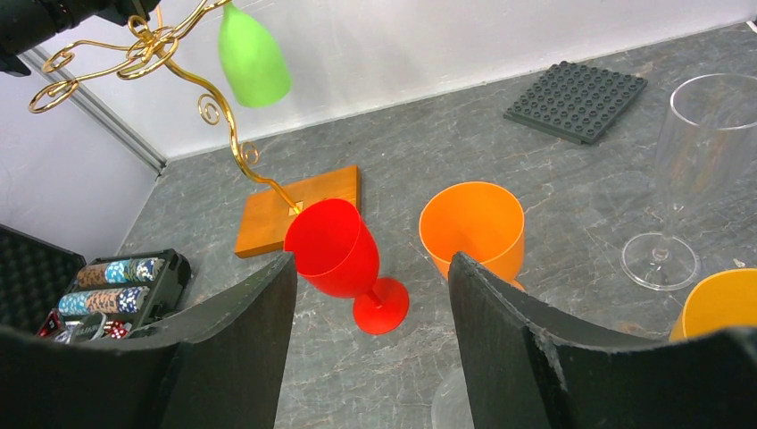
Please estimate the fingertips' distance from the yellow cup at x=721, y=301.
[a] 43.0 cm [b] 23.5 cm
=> [b]
